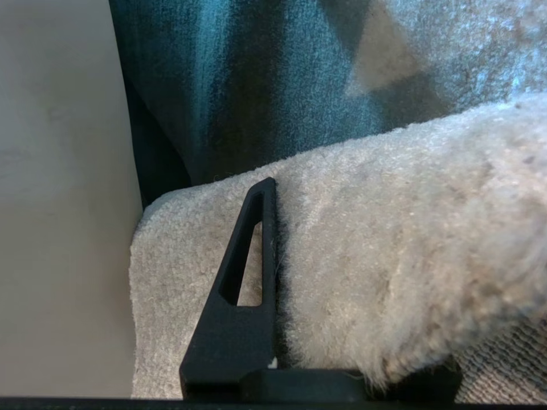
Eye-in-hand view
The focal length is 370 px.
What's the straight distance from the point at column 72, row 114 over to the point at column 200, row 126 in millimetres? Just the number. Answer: 306
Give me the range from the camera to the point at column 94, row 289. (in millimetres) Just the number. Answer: 200
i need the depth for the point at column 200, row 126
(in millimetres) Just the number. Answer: 438
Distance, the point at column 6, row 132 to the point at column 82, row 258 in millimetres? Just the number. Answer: 78
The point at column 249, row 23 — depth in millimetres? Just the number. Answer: 285
